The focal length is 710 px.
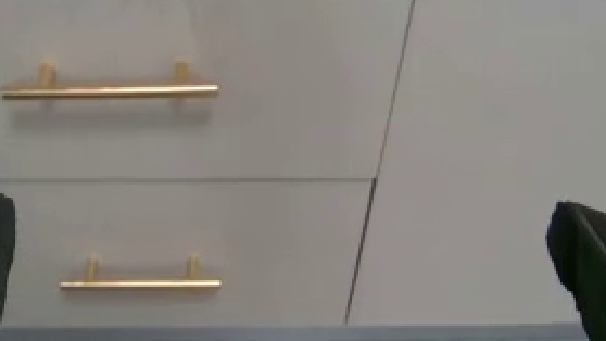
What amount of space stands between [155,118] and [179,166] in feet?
0.188

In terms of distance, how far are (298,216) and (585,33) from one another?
27.8 centimetres

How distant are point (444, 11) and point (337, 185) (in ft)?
0.605

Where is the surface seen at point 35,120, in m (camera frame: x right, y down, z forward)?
(-0.213, -0.040, 0.556)

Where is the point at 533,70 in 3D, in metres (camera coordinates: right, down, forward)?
(0.174, -0.075, 0.570)

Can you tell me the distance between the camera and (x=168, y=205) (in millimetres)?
641

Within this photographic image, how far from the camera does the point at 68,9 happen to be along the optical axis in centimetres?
48.9

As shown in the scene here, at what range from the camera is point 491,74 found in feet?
1.868

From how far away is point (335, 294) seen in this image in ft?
2.504

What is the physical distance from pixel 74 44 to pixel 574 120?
1.319 feet

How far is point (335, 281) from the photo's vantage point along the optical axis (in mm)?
747

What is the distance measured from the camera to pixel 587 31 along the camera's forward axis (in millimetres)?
548

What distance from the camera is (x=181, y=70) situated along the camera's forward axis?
534mm

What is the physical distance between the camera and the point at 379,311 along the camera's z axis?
30.96 inches

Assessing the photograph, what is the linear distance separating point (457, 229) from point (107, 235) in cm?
33.5

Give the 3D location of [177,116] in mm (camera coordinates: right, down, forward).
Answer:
(-101, -43, 565)

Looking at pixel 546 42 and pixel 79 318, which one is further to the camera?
pixel 79 318

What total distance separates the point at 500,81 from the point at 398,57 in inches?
3.40

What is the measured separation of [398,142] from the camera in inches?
24.07

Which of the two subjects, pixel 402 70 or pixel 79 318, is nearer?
pixel 402 70

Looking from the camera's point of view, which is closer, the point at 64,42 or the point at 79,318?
the point at 64,42
